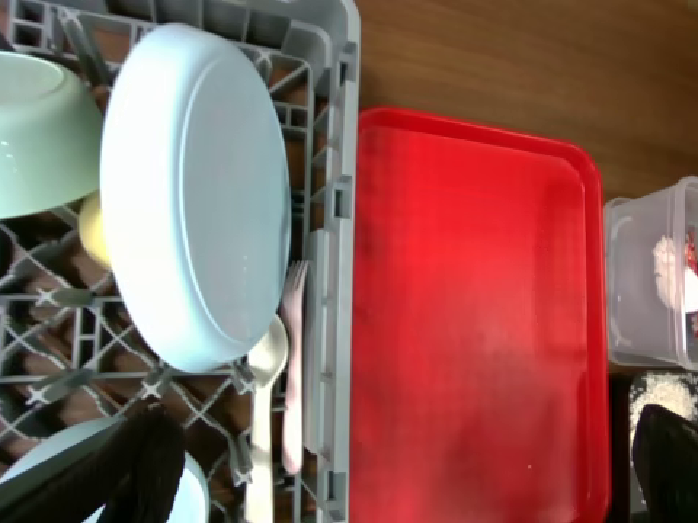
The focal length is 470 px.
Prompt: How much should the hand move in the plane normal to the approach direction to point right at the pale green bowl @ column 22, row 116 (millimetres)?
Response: Left: 184 millimetres; up: 37 millimetres.

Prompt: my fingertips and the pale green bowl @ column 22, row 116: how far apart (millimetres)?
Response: Approximately 246 millimetres.

